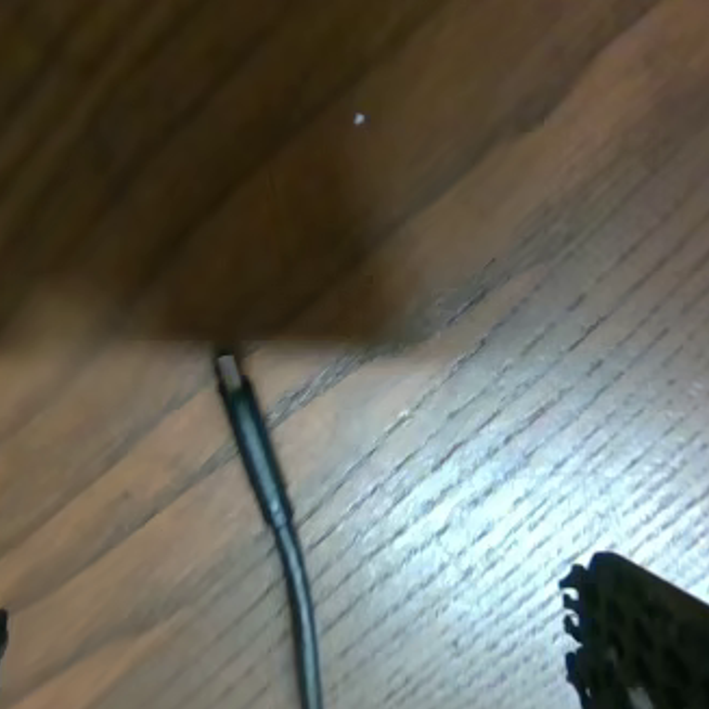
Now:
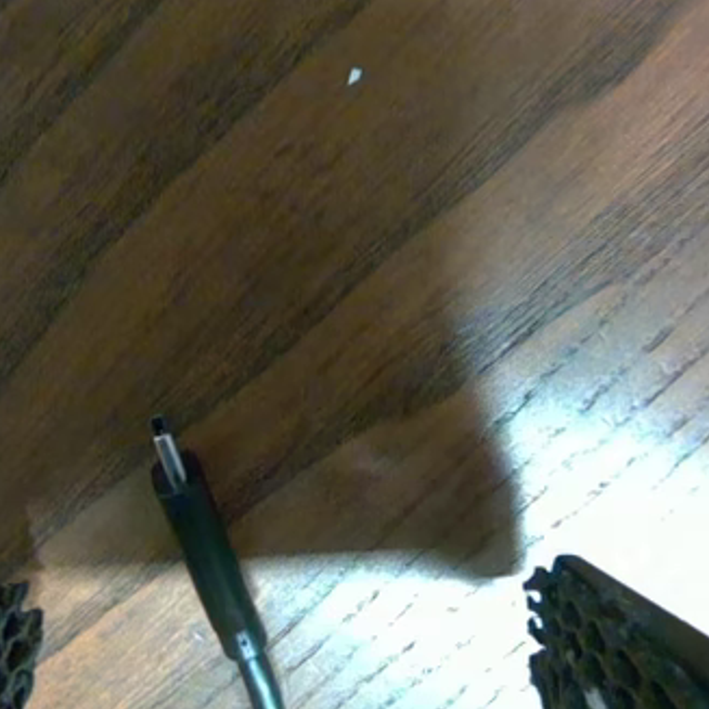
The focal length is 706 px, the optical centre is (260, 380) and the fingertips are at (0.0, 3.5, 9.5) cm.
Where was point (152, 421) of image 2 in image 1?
[219, 348]
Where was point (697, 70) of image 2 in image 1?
[594, 115]
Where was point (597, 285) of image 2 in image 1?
[531, 262]
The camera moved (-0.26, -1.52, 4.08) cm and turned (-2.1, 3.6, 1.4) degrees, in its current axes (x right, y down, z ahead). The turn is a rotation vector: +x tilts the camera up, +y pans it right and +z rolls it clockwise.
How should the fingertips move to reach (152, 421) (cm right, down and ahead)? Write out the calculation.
In image 1: (219, 348)
Lens distortion: small
Without the rotation = (219, 348) rotated by (2.1, -3.6, -1.4) degrees = (173, 323)
Shift in y = 323 − 421 = -98 px
Pixels from centre = 323 − 380 = -57 px
Depth = (focal length × move down − pixels from centre × move ahead) / shift = (706 × (-1.52) − (-57) × 4.08) / (-98) = (-1073.12 − (-232.56)) / (-98) = -840.56 / (-98) = 8.6 cm
Right of the camera = (x − centre x) × depth / focal length = (152 − 260) × 8.6 / 706 = -1.3 cm
Down from the camera = (y − centre y) × depth / focal length = (421 − 380) × 8.6 / 706 = 0.5 cm
From the fingertips = (right, down, depth) − fingertips = (-1.3, 0.5, 8.6) − (0.0, 3.5, 9.5) = (-1.3, -3.0, -0.9) cm
Between the fingers? no
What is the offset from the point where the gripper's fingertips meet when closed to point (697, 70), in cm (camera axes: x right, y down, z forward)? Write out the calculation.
In image 1: (594, 115)
Lens distortion: small
Without the rotation = (594, 115) rotated by (2.1, -3.6, -1.4) degrees = (539, 85)
Shift in x = 539 − 697 = -158 px
Pixels from centre = 539 − 260 = 279 px
Depth = (focal length × move right − pixels from centre × move ahead) / shift = (706 × (-0.26) − 279 × 4.08) / (-158) = (-183.56 − 1138.32) / (-158) = -1321.88 / (-158) = 8.4 cm
Right of the camera = (x − centre x) × depth / focal length = (697 − 260) × 8.4 / 706 = 5.2 cm
Down from the camera = (y − centre y) × depth / focal length = (70 − 380) × 8.4 / 706 = -3.7 cm
From the fingertips = (right, down, depth) − fingertips = (5.2, -3.7, 8.4) − (0.0, 3.5, 9.5) = (5.2, -7.2, -1.1) cm
Between the fingers? no
